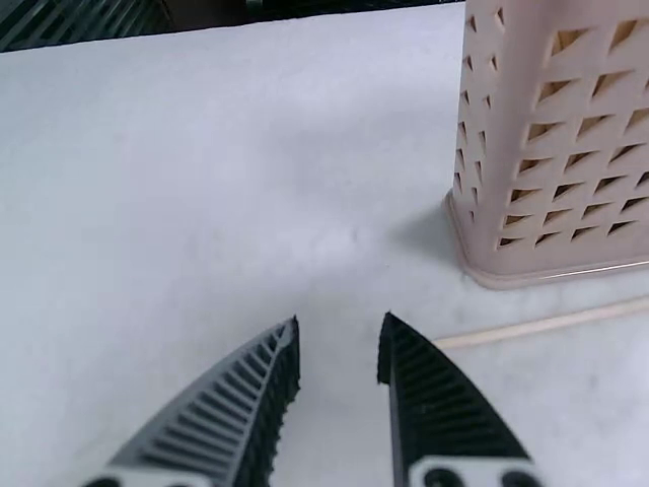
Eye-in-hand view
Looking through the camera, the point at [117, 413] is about 0.212 m away.
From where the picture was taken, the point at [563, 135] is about 0.158 m away.
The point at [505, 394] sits 0.193 m from the camera.
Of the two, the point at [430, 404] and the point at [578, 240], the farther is the point at [578, 240].
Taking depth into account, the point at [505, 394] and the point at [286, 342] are 0.120 m apart.
